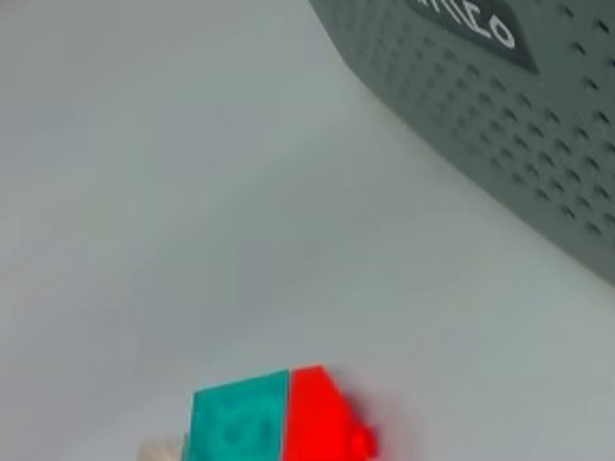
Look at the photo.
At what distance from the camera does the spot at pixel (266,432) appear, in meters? 0.363
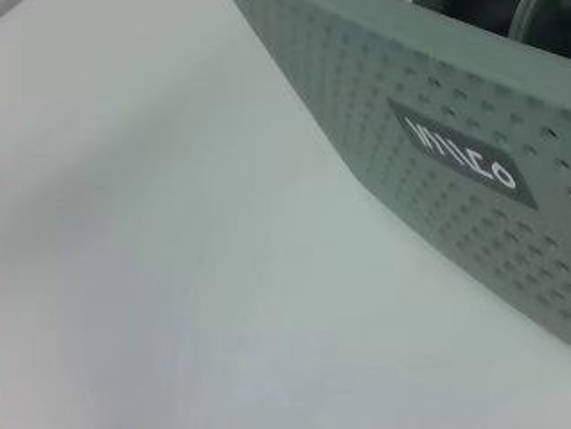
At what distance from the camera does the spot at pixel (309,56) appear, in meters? 0.344
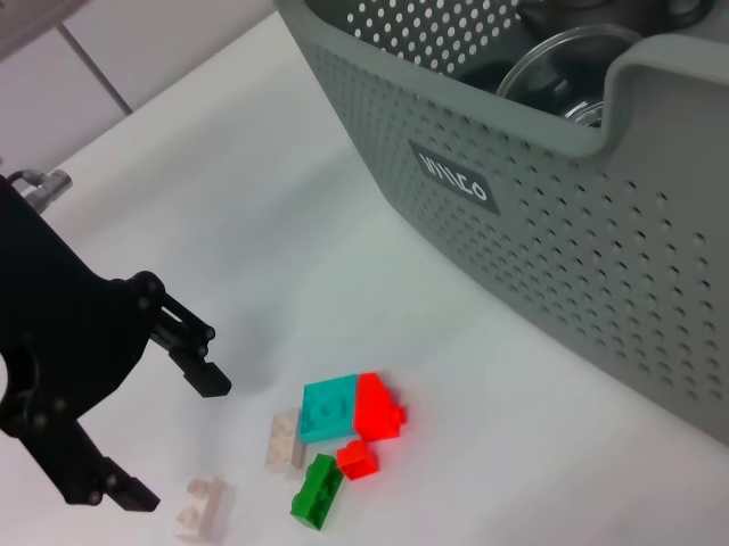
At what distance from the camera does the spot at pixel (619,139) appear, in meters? 0.175
